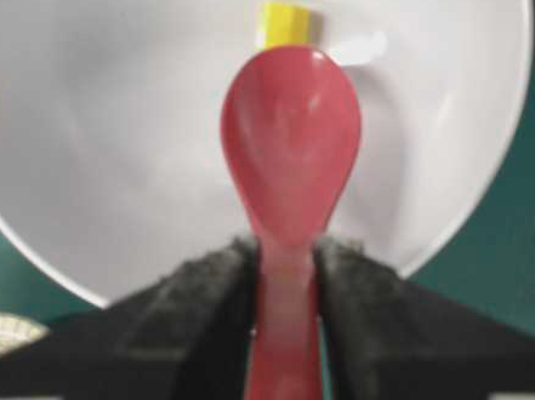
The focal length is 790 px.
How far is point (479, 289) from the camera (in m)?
0.263
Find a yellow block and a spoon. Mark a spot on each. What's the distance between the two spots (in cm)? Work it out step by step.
Yellow block: pixel (291, 23), depth: about 22.4 cm
Spoon: pixel (291, 147), depth: about 18.4 cm
Difference in the image plane: about 3.9 cm
Depth difference = 22.4 - 18.4 = 4.0 cm
Distance = sqrt(difference in the image plane^2 + depth difference^2) = sqrt(3.9^2 + 4.0^2) = 5.6 cm
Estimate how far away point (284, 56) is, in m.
0.200
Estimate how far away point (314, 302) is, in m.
0.141
